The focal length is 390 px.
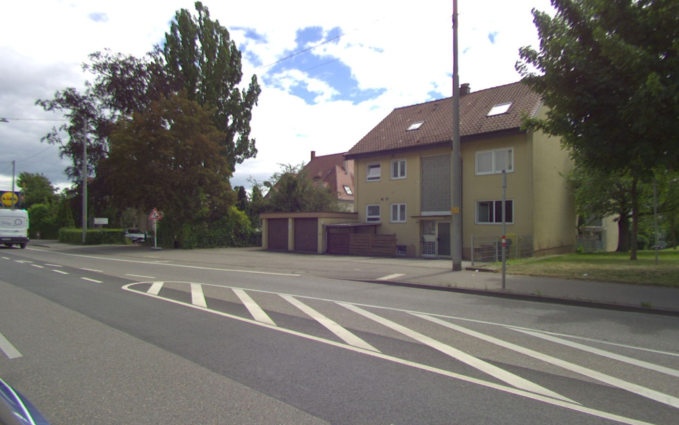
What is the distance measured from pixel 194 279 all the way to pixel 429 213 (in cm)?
1457

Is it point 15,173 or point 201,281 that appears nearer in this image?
point 201,281

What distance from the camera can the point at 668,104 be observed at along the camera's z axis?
364 inches

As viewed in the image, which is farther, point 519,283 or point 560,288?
point 519,283

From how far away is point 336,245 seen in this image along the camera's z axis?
23749 mm

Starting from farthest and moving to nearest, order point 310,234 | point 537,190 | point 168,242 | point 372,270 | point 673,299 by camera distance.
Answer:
1. point 168,242
2. point 310,234
3. point 537,190
4. point 372,270
5. point 673,299

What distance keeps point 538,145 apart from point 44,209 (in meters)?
54.1

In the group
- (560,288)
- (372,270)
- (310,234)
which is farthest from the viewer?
(310,234)

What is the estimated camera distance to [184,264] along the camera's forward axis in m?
20.1

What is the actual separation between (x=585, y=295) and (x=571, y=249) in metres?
19.7

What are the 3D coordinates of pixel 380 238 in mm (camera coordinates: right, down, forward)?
(2648, 1613, 25408)

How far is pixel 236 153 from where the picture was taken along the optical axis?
52.6 meters

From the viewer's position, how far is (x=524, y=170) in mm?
20278

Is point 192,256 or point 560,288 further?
point 192,256

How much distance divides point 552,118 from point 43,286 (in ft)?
49.0

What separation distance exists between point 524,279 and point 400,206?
12626mm

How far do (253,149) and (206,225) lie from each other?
932 inches

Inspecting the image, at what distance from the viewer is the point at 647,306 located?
334 inches

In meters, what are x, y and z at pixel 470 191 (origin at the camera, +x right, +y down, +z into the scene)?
(7.36, -1.15, 22.13)

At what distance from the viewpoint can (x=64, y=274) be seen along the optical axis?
47.0 ft

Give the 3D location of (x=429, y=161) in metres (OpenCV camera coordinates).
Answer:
(5.35, -2.93, 23.39)

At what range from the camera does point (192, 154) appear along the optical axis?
87.3ft

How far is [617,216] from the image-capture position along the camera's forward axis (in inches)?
1029
